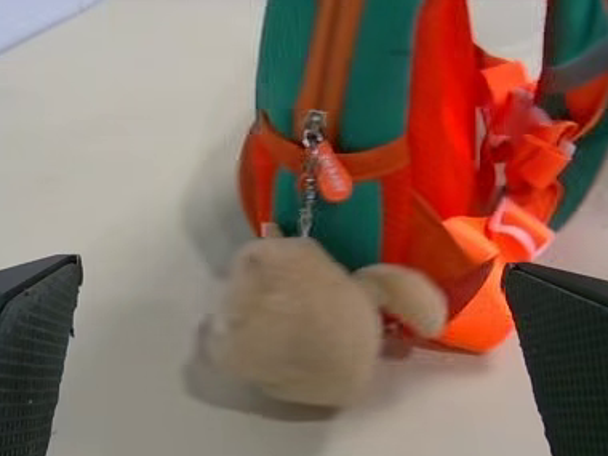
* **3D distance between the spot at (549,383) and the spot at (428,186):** 16.2 cm.
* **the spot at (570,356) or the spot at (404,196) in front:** The spot at (570,356).
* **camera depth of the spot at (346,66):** 21.7 cm.
